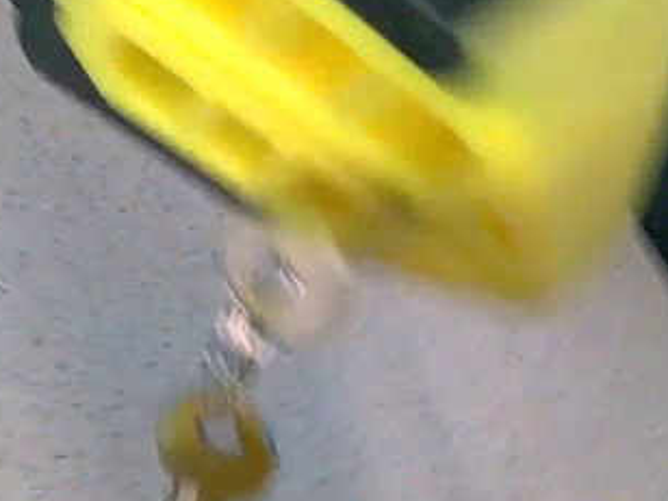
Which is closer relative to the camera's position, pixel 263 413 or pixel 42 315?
pixel 42 315

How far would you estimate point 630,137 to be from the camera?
8.9 cm

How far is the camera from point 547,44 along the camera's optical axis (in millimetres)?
72

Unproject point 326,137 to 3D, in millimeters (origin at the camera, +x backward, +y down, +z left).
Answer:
(-82, -10, 1)

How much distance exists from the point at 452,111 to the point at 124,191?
0.362m

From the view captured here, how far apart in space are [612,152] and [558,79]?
0.017 metres

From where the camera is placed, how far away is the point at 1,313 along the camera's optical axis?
1.074 feet

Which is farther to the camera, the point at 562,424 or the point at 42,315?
the point at 562,424

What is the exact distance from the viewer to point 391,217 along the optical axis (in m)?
0.091

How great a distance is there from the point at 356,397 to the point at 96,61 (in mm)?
335

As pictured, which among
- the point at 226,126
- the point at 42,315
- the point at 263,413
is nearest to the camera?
the point at 226,126

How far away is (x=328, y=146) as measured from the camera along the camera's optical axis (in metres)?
0.083

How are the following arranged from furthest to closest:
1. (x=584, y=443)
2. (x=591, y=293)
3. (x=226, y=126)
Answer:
(x=591, y=293), (x=584, y=443), (x=226, y=126)

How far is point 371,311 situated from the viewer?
466mm

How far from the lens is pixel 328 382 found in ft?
1.343

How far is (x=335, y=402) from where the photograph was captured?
40.3 cm

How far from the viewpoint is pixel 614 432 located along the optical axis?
1.710 feet

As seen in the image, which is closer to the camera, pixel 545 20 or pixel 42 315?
pixel 545 20

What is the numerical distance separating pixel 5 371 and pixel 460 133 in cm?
27.6

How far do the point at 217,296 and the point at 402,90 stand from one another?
33.7 centimetres

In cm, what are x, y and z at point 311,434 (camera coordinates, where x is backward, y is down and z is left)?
(-37.9, 8.3, 1.0)

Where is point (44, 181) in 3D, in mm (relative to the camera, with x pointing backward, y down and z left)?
(-392, -33, 136)

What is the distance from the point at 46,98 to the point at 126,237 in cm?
9.5
